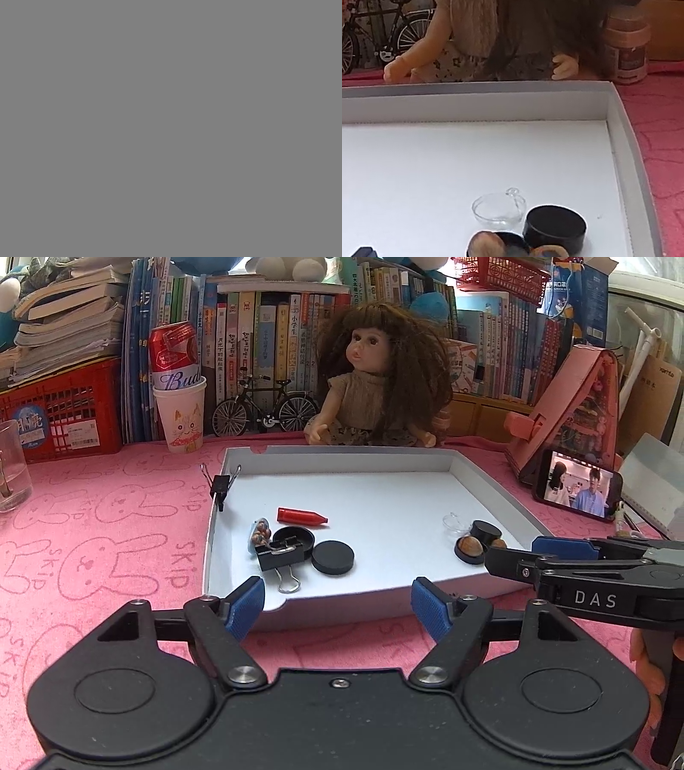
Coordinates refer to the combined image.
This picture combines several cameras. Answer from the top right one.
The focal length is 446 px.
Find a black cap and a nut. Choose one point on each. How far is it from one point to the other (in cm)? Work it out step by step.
Black cap: pixel (554, 229), depth ≈ 22.8 cm
Nut: pixel (488, 249), depth ≈ 21.9 cm
Gap across the image ≈ 3.6 cm
Depth gap = 22.8 - 21.9 = 0.9 cm
Total distance = √(gap across the image² + depth gap²) = √(3.6² + 0.9²) = 3.7 cm
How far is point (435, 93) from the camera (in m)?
0.38
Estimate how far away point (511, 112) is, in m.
0.37
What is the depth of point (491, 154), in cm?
32.7
